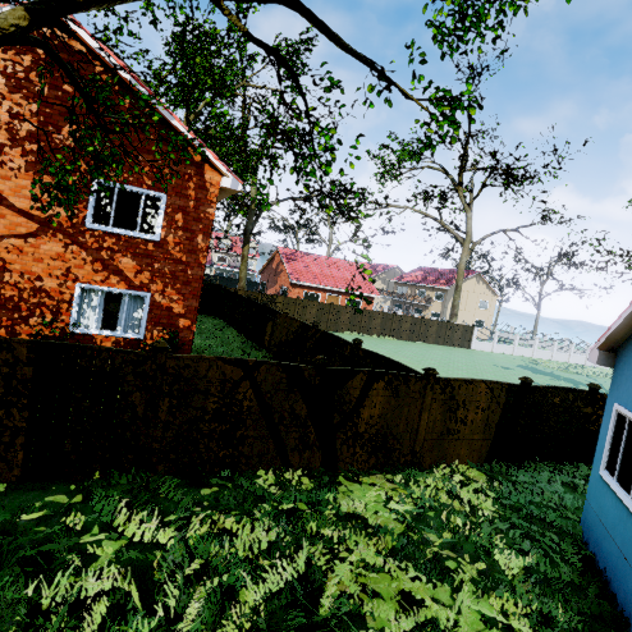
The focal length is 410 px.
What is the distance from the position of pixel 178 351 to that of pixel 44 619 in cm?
851

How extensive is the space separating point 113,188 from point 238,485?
8868 millimetres

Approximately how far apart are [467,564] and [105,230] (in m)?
11.5

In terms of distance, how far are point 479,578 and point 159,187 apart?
1184cm

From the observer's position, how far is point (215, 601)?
5.15 metres

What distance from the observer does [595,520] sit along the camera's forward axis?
8.23 meters

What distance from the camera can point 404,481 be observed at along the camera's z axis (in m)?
9.69

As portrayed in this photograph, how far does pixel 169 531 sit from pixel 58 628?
201 centimetres

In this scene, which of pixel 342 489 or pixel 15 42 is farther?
pixel 342 489

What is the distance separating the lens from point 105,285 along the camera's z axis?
11566 millimetres

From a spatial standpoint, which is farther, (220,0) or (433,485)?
(433,485)

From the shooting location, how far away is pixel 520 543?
8.00m

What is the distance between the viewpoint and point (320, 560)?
6478 mm

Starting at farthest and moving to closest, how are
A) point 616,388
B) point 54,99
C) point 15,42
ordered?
1. point 54,99
2. point 616,388
3. point 15,42

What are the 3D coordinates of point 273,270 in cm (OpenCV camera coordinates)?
(-496, -524, 4580)

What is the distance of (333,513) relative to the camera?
25.7 ft

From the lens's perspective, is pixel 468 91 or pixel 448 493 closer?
pixel 468 91

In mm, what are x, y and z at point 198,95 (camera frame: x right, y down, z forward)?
(-5215, -9796, 17356)

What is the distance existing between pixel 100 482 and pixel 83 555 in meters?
1.55

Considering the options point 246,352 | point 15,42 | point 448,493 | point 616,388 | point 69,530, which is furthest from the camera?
point 246,352

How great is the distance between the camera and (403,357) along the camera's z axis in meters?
28.7

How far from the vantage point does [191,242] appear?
12398 millimetres

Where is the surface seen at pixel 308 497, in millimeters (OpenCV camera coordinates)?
(-160, 3389, 7926)
